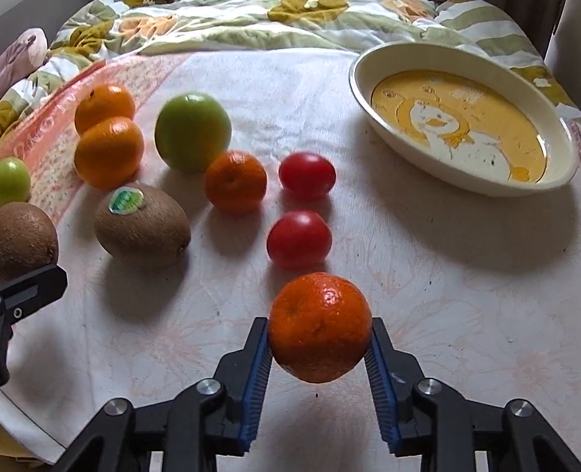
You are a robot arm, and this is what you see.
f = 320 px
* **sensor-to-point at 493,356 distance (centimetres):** 13.1
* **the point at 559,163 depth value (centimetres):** 17.3
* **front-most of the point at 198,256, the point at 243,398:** point at 243,398
